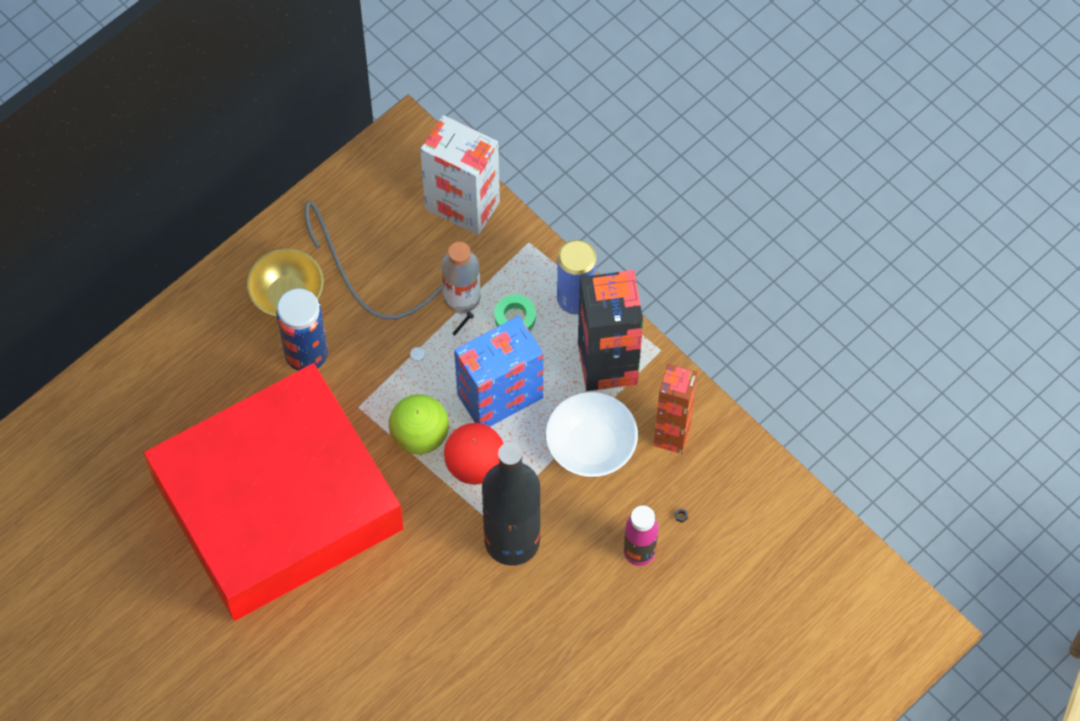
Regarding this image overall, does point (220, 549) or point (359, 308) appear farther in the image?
point (359, 308)

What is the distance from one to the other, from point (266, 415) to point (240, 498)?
123 mm

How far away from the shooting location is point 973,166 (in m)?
4.705

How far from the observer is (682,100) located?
4.760 metres

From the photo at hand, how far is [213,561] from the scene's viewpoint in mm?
3530

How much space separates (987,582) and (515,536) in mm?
1153

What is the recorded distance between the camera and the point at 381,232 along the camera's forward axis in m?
3.835

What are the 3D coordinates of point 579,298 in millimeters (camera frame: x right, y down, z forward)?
(53, -84, 3631)

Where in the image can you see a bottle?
[511,508]

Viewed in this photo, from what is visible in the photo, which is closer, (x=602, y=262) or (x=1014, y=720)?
(x=1014, y=720)

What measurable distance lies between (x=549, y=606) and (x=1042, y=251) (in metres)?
1.439

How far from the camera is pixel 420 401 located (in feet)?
11.957

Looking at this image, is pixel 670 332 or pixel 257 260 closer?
pixel 257 260

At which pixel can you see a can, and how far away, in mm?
[570, 271], 3661 mm

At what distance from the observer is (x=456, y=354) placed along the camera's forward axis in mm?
3596

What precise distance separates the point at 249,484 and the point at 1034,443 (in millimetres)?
1514

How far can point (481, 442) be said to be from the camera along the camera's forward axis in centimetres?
361.5

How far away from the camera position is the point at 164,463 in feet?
11.775

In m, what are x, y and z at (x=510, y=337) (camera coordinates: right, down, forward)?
(-0.040, -0.031, 3.600)
